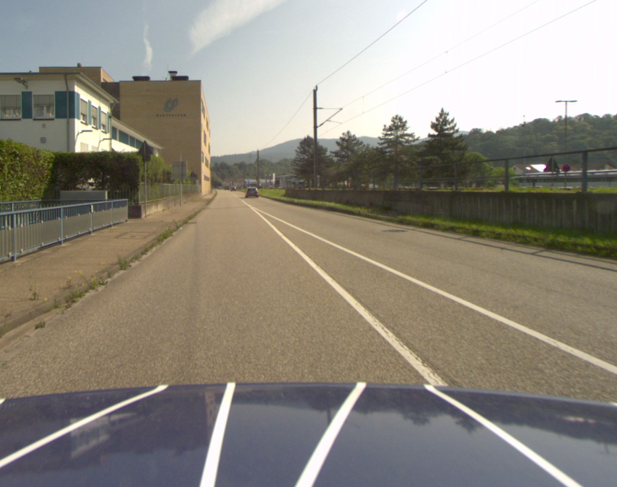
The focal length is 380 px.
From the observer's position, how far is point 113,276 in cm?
681

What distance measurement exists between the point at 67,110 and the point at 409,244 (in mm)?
20223

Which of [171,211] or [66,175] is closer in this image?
[66,175]

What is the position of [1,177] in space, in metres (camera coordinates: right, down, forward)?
(-10.91, -2.24, 11.71)

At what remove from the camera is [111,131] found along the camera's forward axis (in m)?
26.5

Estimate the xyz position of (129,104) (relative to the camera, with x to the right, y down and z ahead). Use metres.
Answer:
(-27.90, -21.48, 53.97)

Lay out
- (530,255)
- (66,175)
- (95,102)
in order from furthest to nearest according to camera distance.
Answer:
(95,102) → (66,175) → (530,255)

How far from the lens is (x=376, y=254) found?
9695 millimetres

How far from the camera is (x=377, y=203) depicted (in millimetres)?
20863

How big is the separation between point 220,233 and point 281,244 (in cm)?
367

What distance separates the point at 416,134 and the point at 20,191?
2170 inches

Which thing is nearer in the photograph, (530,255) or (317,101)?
(530,255)

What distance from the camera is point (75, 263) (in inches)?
296

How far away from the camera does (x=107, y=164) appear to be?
16507 mm

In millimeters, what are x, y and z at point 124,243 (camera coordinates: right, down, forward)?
(-5337, 68, 10445)

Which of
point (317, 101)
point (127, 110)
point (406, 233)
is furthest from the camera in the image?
point (127, 110)

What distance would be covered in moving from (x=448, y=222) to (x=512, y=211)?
215 centimetres

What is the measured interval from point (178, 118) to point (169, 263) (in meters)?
54.2

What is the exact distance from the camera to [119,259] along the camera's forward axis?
26.8 feet

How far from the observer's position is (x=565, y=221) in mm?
10674

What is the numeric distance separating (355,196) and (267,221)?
742 cm

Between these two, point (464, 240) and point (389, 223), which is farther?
point (389, 223)

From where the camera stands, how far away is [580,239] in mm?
9913
